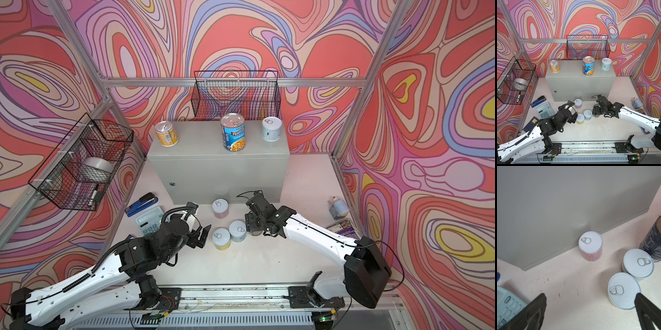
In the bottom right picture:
the dark navy can located at (650, 239) sideways distance from gripper (centimetres; count left as positive): -15.3
sensor-to-dark navy can located at (650, 239) distance (centimetres): 23.1
